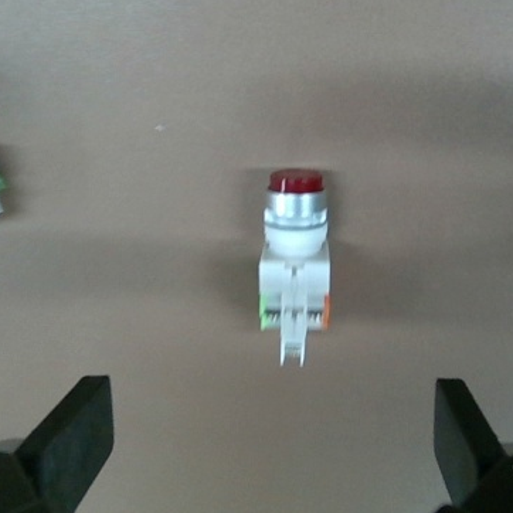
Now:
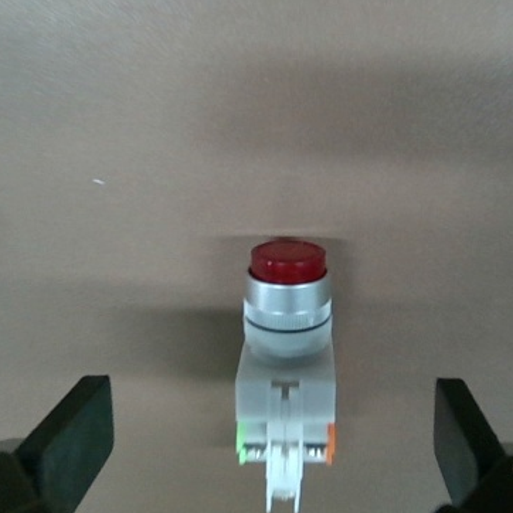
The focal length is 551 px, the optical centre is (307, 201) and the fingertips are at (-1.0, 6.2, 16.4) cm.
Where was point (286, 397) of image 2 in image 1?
[294, 275]
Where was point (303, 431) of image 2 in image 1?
[307, 300]
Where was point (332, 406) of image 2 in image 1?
[327, 281]
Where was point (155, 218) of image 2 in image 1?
[200, 155]
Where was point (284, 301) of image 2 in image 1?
[293, 207]
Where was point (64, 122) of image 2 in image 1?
[136, 84]
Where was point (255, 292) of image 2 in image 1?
[272, 202]
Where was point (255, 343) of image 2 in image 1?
[273, 237]
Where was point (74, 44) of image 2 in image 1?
[144, 29]
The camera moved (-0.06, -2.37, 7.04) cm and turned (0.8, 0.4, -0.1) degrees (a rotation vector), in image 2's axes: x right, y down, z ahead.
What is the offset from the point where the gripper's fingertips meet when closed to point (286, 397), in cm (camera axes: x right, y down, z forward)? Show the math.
Same point in image 1: (294, 275)
Lens distortion: small
Without the rotation = (294, 275) rotated by (-0.8, -0.4, 0.1) degrees = (290, 283)
Shift in y = 283 - 397 = -114 px
Pixels from centre = 283 - 201 = 82 px
Depth = (focal length * move down - pixels from centre * move ahead) / shift = (551 * (-2.37) - 82 * 7.04) / (-114) = (-1305.87 - 577.28) / (-114) = -1883.15 / (-114) = 16.5 cm
Right of the camera = (x - centre x) * depth / focal length = (286 - 307) * 16.5 / 551 = -0.6 cm
Down from the camera = (y - centre y) * depth / focal length = (397 - 201) * 16.5 / 551 = 5.9 cm
Offset = (right, down, depth) - fingertips = (-0.6, 5.9, 16.5) - (-1.0, 6.2, 16.4) = (0.4, -0.3, 0.1) cm
Would closing now pinch that exact spot? yes
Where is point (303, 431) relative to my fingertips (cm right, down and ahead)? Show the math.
Same point in image 1: (307, 300)
Lens distortion: small
Without the rotation = (307, 300) rotated by (-0.8, -0.4, 0.1) degrees = (303, 308)
Shift in y = 308 - 431 = -123 px
Pixels from centre = 308 - 201 = 107 px
Depth = (focal length * move down - pixels from centre * move ahead) / shift = (551 * (-2.37) - 107 * 7.04) / (-123) = (-1305.87 - 753.28) / (-123) = -2059.15 / (-123) = 16.7 cm
Right of the camera = (x - centre x) * depth / focal length = (303 - 307) * 16.7 / 551 = -0.1 cm
Down from the camera = (y - centre y) * depth / focal length = (431 - 201) * 16.7 / 551 = 7.0 cm
Offset = (right, down, depth) - fingertips = (-0.1, 7.0, 16.7) - (-1.0, 6.2, 16.4) = (0.9, 0.8, 0.3) cm
Would closing now pinch that exact spot? yes
